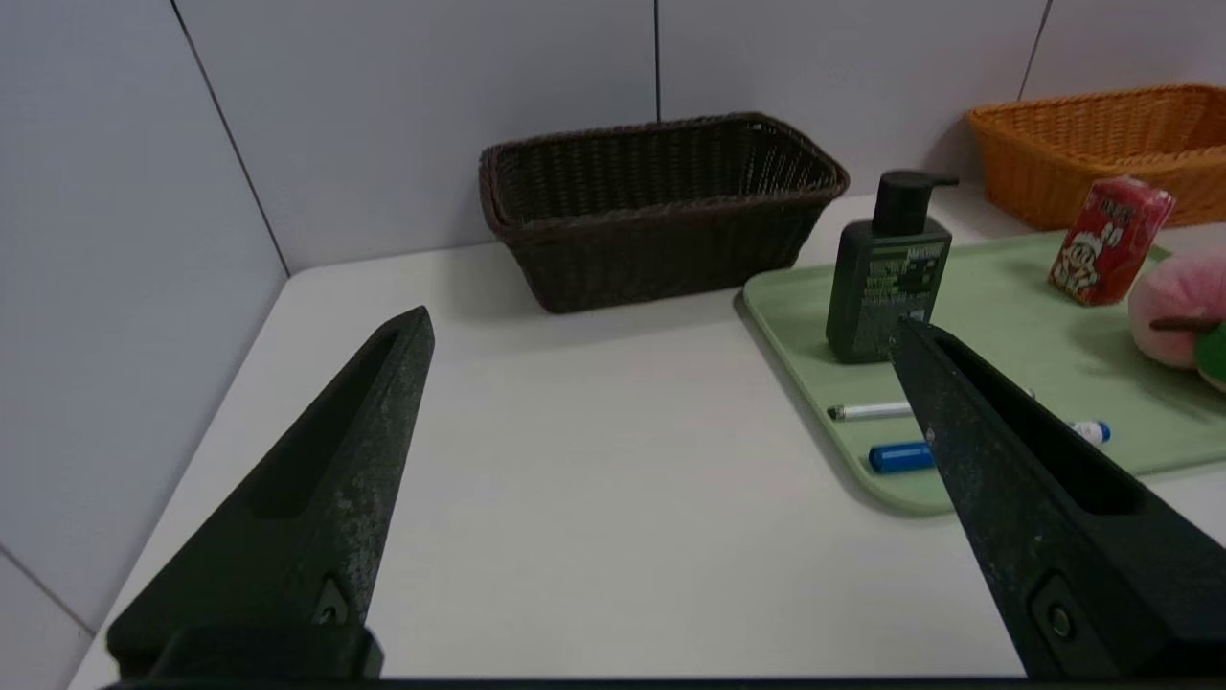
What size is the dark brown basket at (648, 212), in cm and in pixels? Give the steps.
Physical span: about 27.9 cm
Edges: (495, 233), (847, 181)
Span in pixels = sqrt((847 - 495)^2 + (233 - 181)^2) = 356 px
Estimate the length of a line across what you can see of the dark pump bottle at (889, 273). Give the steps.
Physical span: about 13.5 cm
Edges: (875, 362), (906, 170)
Span in pixels = sqrt((906 - 875)^2 + (362 - 170)^2) = 194 px
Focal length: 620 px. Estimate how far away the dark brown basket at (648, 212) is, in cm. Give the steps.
Depth = focal length * physical span / span in pixels = 620 * 27.9 / 356 = 48.6 cm
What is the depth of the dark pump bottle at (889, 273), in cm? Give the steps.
Depth = focal length * physical span / span in pixels = 620 * 13.5 / 194 = 43.1 cm
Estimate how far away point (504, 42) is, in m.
0.55
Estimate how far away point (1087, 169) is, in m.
0.51
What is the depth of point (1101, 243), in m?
0.47
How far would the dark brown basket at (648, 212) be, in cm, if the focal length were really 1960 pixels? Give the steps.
Depth = focal length * physical span / span in pixels = 1960 * 27.9 / 356 = 153.6 cm
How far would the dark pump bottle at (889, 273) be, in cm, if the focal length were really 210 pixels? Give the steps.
Depth = focal length * physical span / span in pixels = 210 * 13.5 / 194 = 14.6 cm
